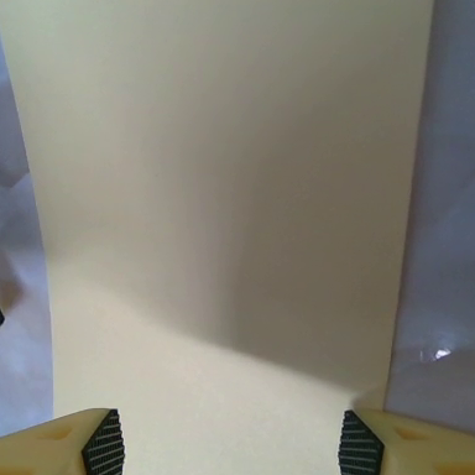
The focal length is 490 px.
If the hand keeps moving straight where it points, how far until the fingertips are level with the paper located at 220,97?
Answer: Approximately 0.022 m
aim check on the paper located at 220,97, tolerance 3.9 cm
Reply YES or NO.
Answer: NO
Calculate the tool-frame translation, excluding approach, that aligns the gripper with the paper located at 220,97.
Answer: Left 0.003 m, up 0.059 m
